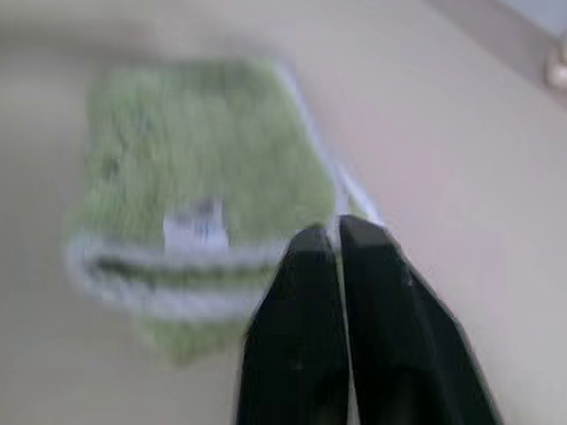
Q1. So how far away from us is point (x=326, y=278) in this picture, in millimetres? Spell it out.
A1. Seventy-two millimetres.

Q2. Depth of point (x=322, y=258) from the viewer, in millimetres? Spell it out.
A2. Seventy-six millimetres.

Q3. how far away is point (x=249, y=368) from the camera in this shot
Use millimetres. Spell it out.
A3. Sixty-one millimetres.

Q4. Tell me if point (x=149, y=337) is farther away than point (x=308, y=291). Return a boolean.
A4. True

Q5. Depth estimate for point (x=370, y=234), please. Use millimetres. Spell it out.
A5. Eighty-three millimetres.

